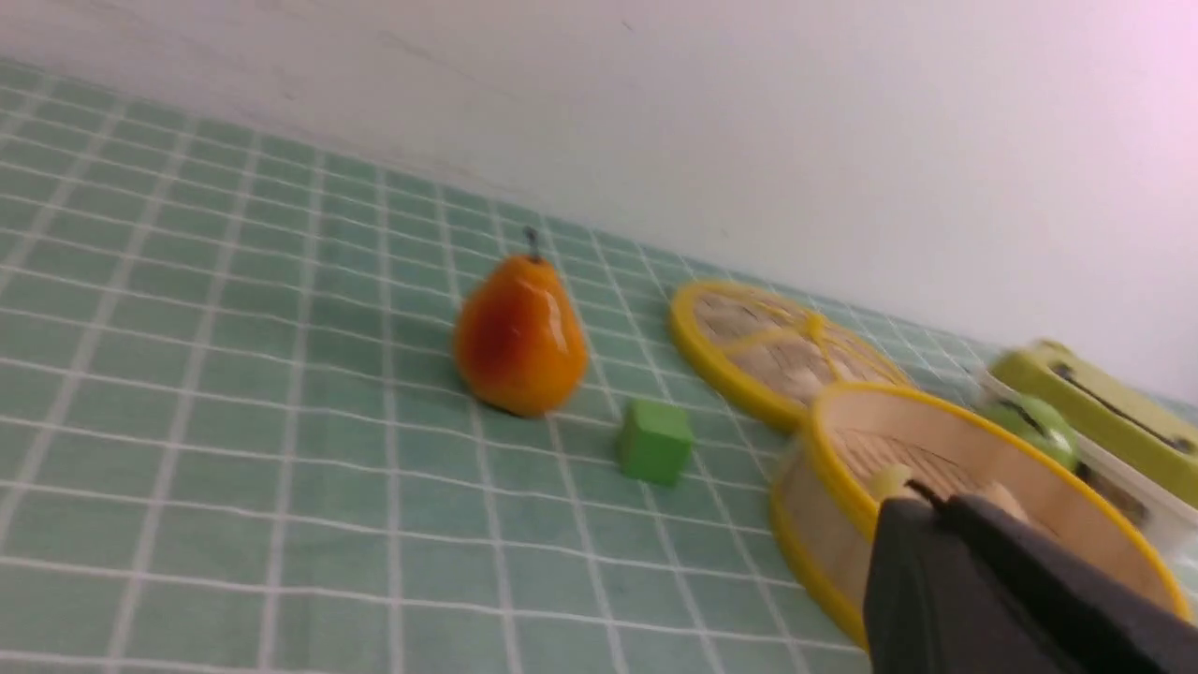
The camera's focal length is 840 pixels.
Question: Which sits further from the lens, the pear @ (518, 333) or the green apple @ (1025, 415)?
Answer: the green apple

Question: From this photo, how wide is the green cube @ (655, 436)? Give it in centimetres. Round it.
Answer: 4 cm

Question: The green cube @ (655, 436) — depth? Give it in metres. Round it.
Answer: 0.47 m

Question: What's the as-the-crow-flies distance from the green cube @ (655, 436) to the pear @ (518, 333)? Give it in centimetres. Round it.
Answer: 10 cm

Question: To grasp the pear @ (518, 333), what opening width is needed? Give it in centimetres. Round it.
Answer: 7 cm

